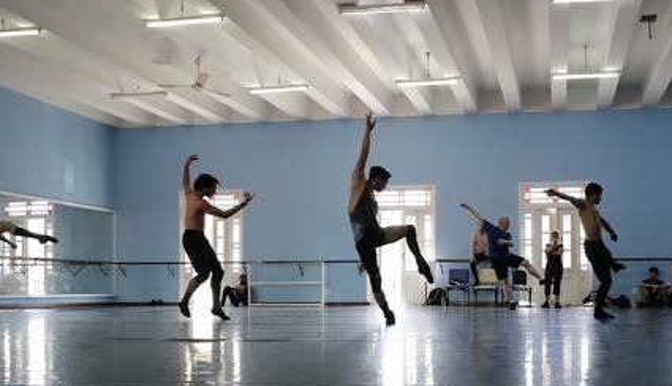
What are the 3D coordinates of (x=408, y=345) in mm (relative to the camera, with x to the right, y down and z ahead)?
(413, 866, 4913)

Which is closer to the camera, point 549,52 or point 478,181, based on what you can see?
point 549,52

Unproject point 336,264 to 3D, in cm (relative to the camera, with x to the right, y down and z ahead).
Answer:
(0, 177, 2139)

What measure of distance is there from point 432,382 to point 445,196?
59.8ft

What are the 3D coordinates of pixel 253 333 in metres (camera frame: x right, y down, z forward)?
(-0.62, 1.06, 6.58)

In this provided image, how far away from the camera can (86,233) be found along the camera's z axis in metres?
21.4

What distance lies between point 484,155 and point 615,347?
651 inches

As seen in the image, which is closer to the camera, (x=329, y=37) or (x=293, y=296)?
(x=329, y=37)

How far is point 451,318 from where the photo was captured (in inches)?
392

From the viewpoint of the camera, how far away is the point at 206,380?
3010mm

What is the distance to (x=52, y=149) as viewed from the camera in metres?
20.1

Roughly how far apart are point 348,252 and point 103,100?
6.84 metres

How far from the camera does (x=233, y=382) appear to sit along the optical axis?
2958 millimetres

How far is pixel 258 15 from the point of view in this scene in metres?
13.7

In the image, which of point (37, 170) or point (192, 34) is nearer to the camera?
point (192, 34)

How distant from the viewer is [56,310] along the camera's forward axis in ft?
51.5

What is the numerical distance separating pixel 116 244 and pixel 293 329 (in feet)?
53.6

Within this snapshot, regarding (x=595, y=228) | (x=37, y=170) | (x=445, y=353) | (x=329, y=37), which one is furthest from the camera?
(x=37, y=170)

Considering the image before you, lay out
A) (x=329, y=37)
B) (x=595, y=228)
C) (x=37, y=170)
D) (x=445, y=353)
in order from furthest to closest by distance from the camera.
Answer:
(x=37, y=170) → (x=329, y=37) → (x=595, y=228) → (x=445, y=353)

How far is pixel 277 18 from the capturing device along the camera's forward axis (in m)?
12.9

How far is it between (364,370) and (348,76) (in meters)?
13.8

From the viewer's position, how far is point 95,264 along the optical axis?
71.2ft

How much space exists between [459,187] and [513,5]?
299 inches
